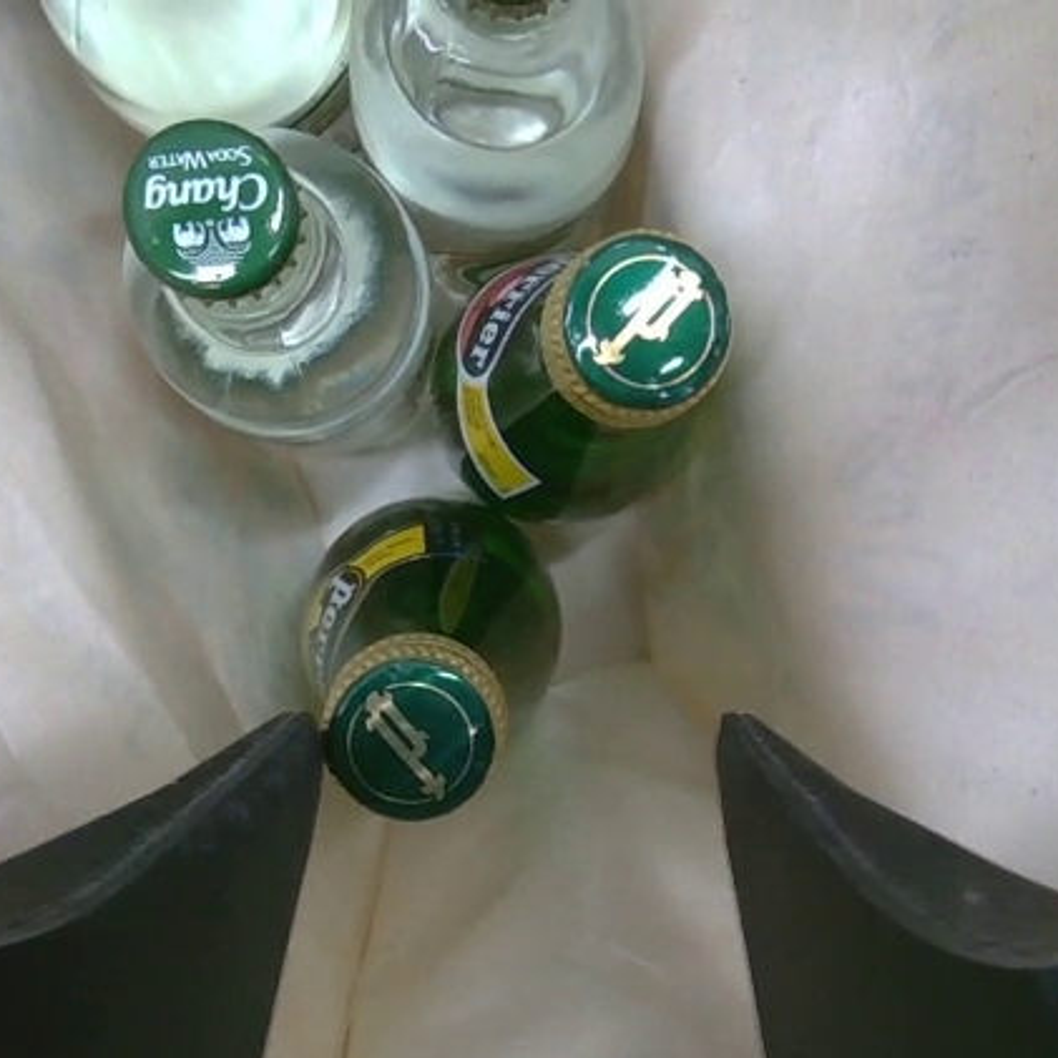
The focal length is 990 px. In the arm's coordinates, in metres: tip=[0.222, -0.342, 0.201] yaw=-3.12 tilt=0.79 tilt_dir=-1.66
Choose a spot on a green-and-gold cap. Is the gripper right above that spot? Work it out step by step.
Green-and-gold cap: pixel (413, 735)
Spot straight below the gripper: (514, 737)
Offset right in the picture ~ -0.015 m
Offset up in the picture ~ 0.001 m
Picture right, in the arm's axes = (cos(yaw), sin(yaw)) = (cos(-3.12), sin(-3.12)) = (-1.000, -0.022)
Picture up, in the arm's axes = (-sin(yaw), cos(yaw)) = (0.022, -1.000)
Move = offset right * picture right + offset up * picture up = -0.015 * (-1.000, -0.022) + 0.001 * (0.022, -1.000) = (0.015, -0.001) m
Target = tip + move = (0.222, -0.342) + (0.015, -0.001) = (0.237, -0.343) m
Length of the move = sqrt(0.015**2 + (-0.001)**2) = 0.015 m
Lined up (within 0.02 m)? 0.015 < 0.02, so yes
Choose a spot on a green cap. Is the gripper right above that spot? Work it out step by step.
Green cap: pixel (212, 199)
Spot straight below the gripper: (514, 737)
Offset right in the picture ~ -0.045 m
Offset up in the picture ~ 0.083 m
Picture right, in the arm's axes = (cos(yaw), sin(yaw)) = (cos(-3.12), sin(-3.12)) = (-1.000, -0.022)
Picture up, in the arm's axes = (-sin(yaw), cos(yaw)) = (0.022, -1.000)
Move = offset right * picture right + offset up * picture up = -0.045 * (-1.000, -0.022) + 0.083 * (0.022, -1.000) = (0.047, -0.082) m
Target = tip + move = (0.222, -0.342) + (0.047, -0.082) = (0.269, -0.424) m
Length of the move = sqrt(0.047**2 + (-0.082)**2) = 0.095 m
Lined up (within 0.02 m)? 0.095 >= 0.02, so no
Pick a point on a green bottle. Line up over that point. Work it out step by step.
Green bottle: pixel (436, 609)
Spot straight below the gripper: (514, 737)
Offset right in the picture ~ -0.013 m
Offset up in the picture ~ 0.015 m
Picture right, in the arm's axes = (cos(yaw), sin(yaw)) = (cos(-3.12), sin(-3.12)) = (-1.000, -0.022)
Picture up, in the arm's axes = (-sin(yaw), cos(yaw)) = (0.022, -1.000)
Move = offset right * picture right + offset up * picture up = -0.013 * (-1.000, -0.022) + 0.015 * (0.022, -1.000) = (0.013, -0.015) m
Target = tip + move = (0.222, -0.342) + (0.013, -0.015) = (0.235, -0.357) m
Length of the move = sqrt(0.013**2 + (-0.015)**2) = 0.01985 m
Lined up to begin with (within 0.02 m)? 0.01985 < 0.02, so yes
